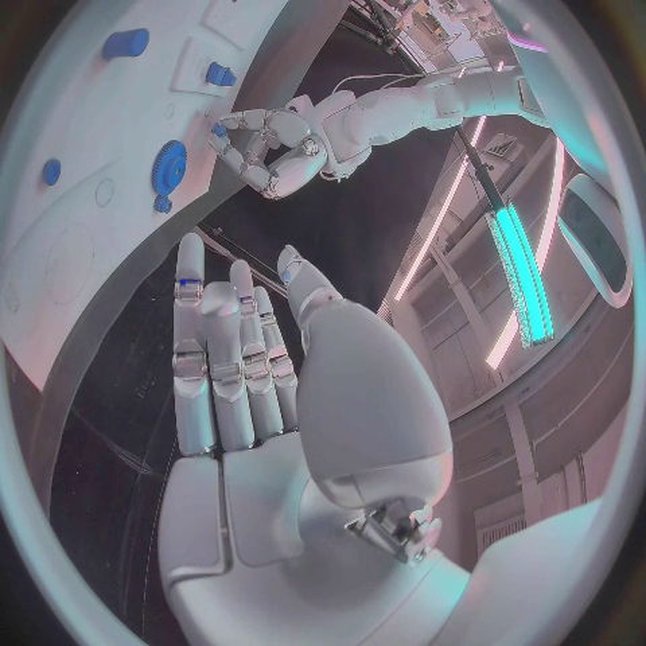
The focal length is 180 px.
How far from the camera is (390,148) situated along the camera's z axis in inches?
30.66

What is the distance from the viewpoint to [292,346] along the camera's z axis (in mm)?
902

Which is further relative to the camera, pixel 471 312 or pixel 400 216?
pixel 471 312

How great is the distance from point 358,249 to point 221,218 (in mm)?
814

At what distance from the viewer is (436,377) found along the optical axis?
213.4 cm

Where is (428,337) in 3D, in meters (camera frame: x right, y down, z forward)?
(1.716, 0.177, 2.491)

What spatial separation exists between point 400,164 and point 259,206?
81.5 centimetres

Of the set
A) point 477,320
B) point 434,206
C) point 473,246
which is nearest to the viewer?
point 477,320

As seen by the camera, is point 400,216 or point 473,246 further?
point 473,246

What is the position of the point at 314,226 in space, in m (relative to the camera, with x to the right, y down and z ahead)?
(-0.014, -0.420, 0.946)

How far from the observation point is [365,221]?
0.95 meters

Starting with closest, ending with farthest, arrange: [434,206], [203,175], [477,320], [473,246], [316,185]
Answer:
[203,175]
[316,185]
[477,320]
[473,246]
[434,206]

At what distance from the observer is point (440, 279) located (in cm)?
251.2

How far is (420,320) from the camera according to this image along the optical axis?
8.764 ft

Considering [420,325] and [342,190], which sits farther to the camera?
[420,325]

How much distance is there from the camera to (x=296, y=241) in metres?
0.98

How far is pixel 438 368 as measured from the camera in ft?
7.21

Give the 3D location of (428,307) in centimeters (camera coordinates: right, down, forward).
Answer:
(179.8, -19.6, 261.0)

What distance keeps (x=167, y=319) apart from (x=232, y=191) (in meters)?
0.51

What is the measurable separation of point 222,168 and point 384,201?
0.86 m

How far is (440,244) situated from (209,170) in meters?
3.29

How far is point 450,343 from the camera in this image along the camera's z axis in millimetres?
2155

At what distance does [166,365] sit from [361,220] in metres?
1.10
